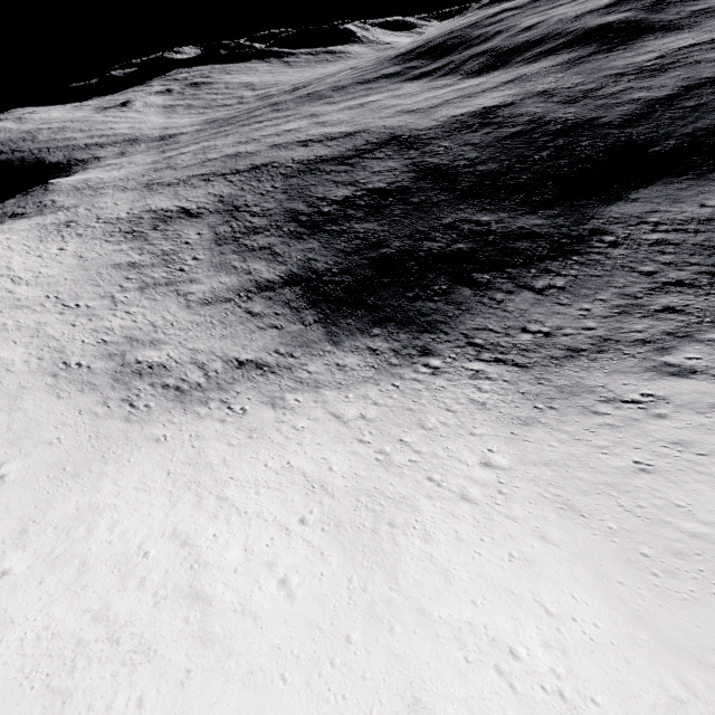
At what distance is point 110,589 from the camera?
15602 millimetres

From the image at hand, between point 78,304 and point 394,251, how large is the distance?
122 feet

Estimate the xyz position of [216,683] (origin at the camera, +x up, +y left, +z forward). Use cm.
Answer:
(-1052, 456, 1155)

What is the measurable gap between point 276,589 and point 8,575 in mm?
12960

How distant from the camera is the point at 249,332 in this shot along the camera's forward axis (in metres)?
38.1

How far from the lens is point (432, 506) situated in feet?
60.6

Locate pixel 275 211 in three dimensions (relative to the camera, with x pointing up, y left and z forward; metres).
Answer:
(23.47, 13.22, 57.56)

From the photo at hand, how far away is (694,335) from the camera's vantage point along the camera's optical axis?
24.9 metres

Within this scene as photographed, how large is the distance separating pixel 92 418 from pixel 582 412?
117 ft

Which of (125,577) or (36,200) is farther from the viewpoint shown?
(36,200)

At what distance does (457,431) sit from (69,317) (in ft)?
134

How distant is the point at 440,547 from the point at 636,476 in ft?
36.0

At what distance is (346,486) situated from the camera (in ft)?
67.9

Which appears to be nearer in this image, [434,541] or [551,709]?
[551,709]

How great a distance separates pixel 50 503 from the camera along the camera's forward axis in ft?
68.8

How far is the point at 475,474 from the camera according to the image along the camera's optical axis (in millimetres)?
20391

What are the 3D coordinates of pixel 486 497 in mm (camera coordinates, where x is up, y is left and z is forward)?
(-7298, -6717, 18609)

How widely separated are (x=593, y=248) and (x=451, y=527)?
33261 millimetres

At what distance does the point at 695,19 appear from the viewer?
245 feet

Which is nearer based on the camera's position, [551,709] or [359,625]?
[551,709]

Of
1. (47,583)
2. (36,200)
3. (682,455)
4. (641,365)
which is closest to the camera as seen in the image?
(47,583)

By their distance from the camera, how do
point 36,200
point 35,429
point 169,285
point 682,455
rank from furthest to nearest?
point 36,200, point 169,285, point 35,429, point 682,455

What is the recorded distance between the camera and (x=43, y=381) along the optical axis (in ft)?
100.0
